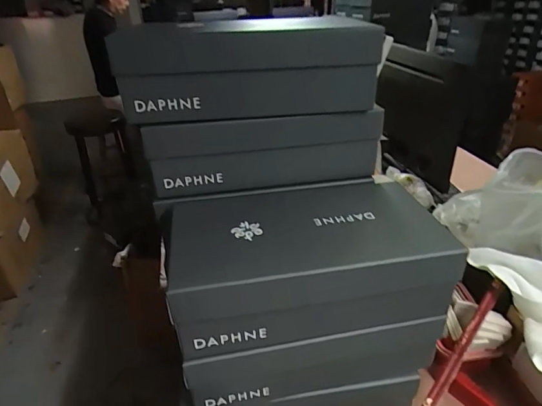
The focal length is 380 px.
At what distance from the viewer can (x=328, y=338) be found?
1.379ft

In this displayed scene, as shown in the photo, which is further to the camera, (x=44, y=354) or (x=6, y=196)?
(x=6, y=196)

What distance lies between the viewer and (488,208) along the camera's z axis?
583 millimetres

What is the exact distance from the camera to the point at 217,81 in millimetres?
474

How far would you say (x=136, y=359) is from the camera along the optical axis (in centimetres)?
135.4

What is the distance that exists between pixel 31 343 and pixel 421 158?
5.015 feet

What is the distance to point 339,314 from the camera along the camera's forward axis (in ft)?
1.32

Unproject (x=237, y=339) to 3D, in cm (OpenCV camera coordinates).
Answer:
(-3.5, 14.0, 39.3)

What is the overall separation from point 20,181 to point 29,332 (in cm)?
64.8

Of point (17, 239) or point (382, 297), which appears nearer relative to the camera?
point (382, 297)

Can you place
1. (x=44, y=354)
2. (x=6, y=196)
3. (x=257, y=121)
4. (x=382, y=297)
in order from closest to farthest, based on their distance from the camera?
1. (x=382, y=297)
2. (x=257, y=121)
3. (x=44, y=354)
4. (x=6, y=196)

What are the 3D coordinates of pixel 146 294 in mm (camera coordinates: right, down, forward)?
(-556, 408, 1715)

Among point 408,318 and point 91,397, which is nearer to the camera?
point 408,318

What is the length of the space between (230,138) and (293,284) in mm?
194

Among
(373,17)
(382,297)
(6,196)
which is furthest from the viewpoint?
(373,17)

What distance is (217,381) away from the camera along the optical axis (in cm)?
41.6

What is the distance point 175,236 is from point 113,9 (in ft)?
6.59

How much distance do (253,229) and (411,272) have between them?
0.17 meters

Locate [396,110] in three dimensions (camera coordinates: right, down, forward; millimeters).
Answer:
(321, -237, 981)

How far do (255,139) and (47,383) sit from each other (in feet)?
4.44

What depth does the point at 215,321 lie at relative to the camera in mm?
373

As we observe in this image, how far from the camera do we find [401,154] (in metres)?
1.07

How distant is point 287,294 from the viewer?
373mm
